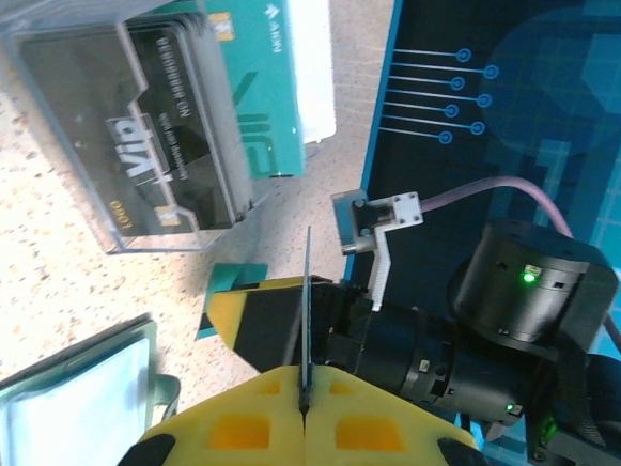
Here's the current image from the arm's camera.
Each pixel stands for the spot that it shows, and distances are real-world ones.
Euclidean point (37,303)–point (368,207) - 18.0 centimetres
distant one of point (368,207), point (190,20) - Point (368,207)
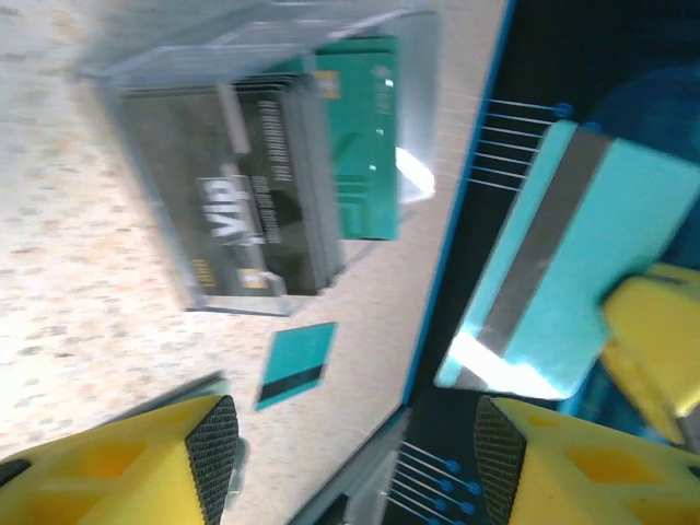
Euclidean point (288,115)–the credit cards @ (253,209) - 3.7 centimetres
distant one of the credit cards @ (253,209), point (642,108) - Point (642,108)
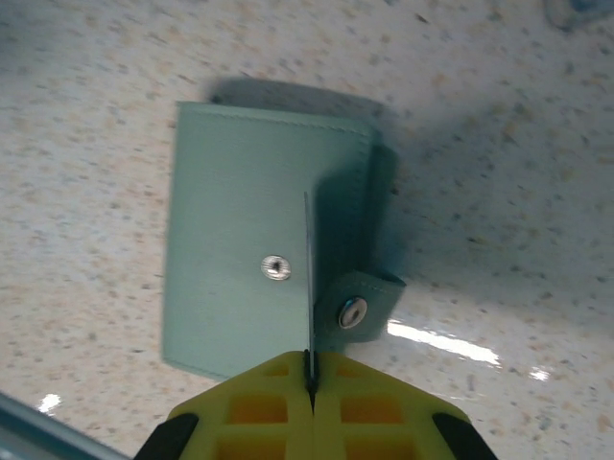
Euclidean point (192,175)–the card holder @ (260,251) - 3.6 centimetres
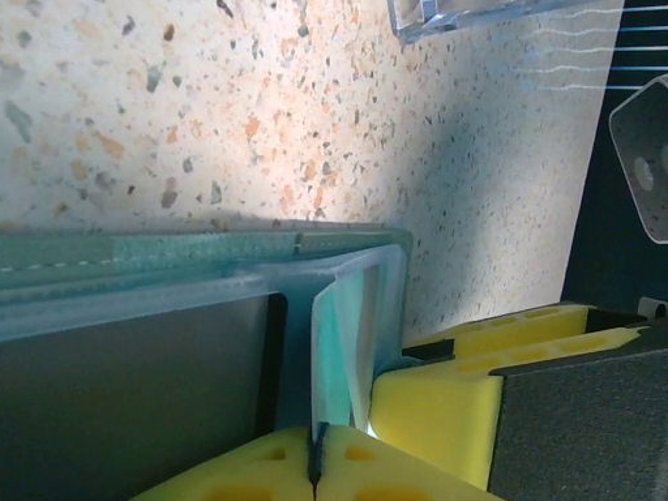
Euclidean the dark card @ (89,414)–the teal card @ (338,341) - 5.4 centimetres
